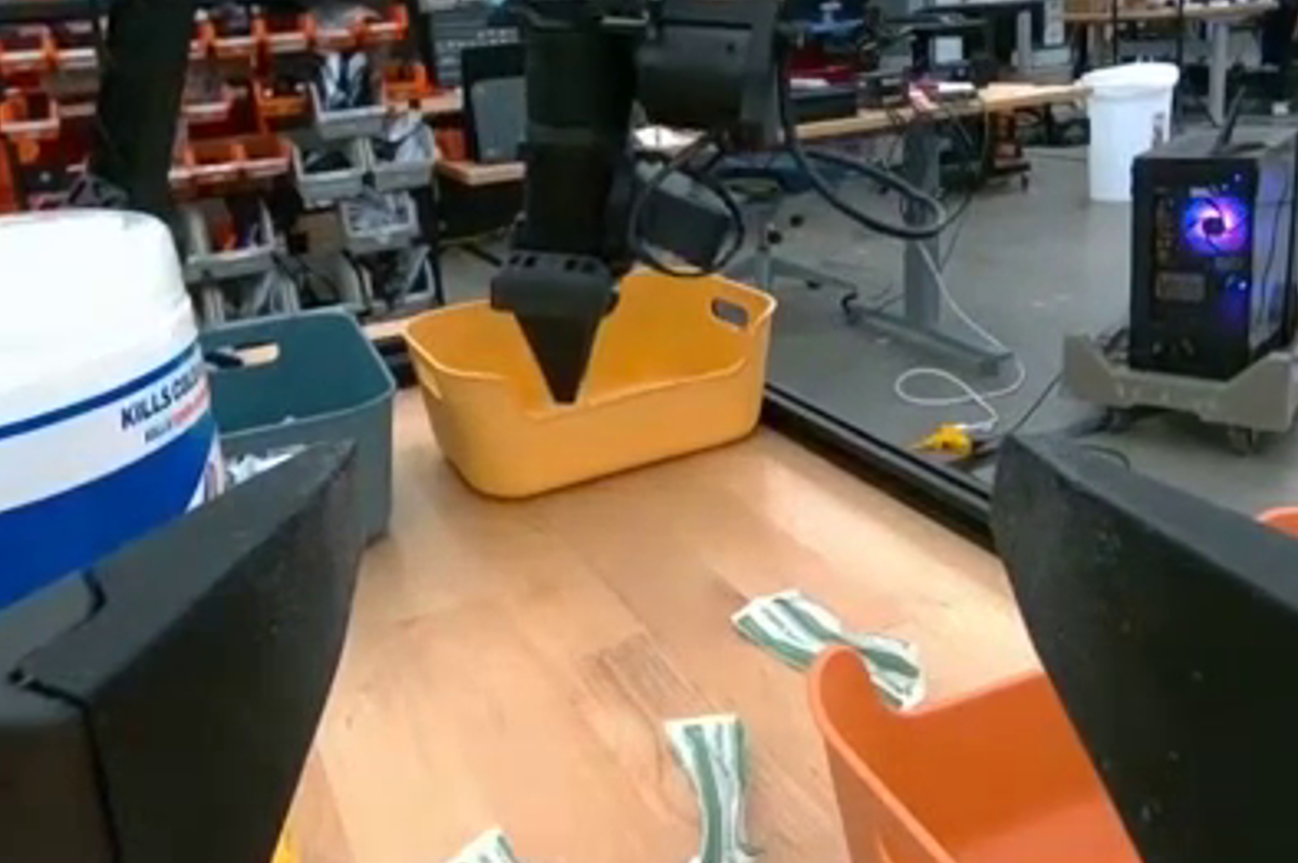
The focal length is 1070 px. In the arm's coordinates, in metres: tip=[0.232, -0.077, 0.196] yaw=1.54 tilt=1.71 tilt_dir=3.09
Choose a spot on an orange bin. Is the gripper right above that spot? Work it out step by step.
Orange bin: at (973, 802)
Going straight down, the gripper lands: below the picture
Offset right in the picture ≈ 0.089 m
Offset up in the picture ≈ 0.167 m
Picture right, in the arm's axes = (cos(yaw), sin(yaw)) = (cos(1.54), sin(1.54)) = (0.031, 1.000)
Picture up, in the arm's axes = (-sin(yaw), cos(yaw)) = (-1.000, 0.031)
Move = offset right · picture right + offset up · picture up = 0.089 · (0.031, 1.000) + 0.167 · (-1.000, 0.031) = (-0.164, 0.094) m
Target = tip + move = (0.232, -0.077) + (-0.164, 0.094) = (0.068, 0.017) m
Distance to move = √((-0.164)² + 0.094²) = 0.189 m
Lined up (within 0.02 m)? 0.189 ≥ 0.02, so no
